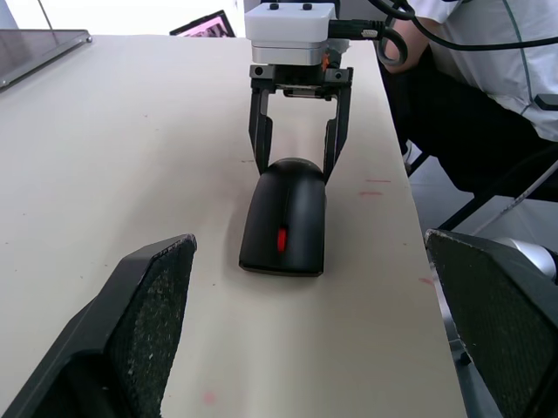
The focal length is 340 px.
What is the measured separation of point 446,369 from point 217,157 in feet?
0.867

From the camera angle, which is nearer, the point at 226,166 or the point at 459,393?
the point at 459,393

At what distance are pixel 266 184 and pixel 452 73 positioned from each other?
789mm

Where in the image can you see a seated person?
[471,56]

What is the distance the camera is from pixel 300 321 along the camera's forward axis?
20.3 cm

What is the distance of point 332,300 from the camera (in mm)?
214

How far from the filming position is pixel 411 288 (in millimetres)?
220

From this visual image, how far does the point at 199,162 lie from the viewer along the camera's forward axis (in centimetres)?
34.1

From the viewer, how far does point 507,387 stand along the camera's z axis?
6.9cm

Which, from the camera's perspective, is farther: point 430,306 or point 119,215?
point 119,215

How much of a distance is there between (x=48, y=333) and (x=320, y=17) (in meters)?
0.239

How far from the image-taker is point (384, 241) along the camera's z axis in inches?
10.01

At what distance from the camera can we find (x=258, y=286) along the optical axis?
0.224 metres

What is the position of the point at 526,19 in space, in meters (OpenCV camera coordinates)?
(0.483, -0.381, 0.671)

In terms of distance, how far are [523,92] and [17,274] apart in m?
0.918

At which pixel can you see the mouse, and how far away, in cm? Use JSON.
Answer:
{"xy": [285, 222], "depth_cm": 24.4}

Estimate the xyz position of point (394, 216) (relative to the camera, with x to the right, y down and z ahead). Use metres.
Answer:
(0.091, 0.003, 0.276)

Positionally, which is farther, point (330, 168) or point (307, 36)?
point (330, 168)

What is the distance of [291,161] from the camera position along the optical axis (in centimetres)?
28.4
